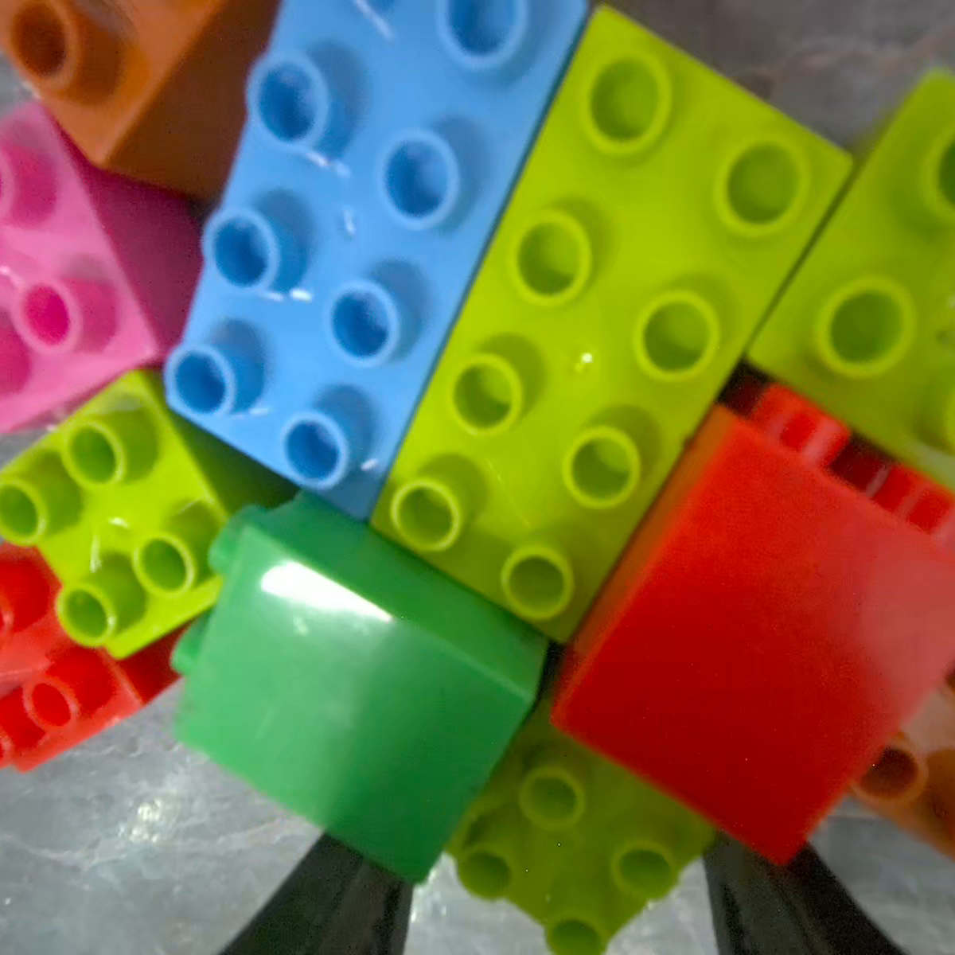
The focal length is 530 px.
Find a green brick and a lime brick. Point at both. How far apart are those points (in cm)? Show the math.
Green brick: pixel (355, 685), depth ≈ 6.3 cm
Lime brick: pixel (570, 844), depth ≈ 7.5 cm
Gap in the image plane ≈ 3.6 cm
Depth gap = 7.5 − 6.3 = 1.2 cm
Total distance = √(gap in the image plane² + depth gap²) = √(3.6² + 1.2²) = 3.8 cm
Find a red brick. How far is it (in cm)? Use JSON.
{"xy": [775, 629], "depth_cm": 5.6}
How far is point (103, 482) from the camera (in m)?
0.07
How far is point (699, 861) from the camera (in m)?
0.10
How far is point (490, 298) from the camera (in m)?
0.06
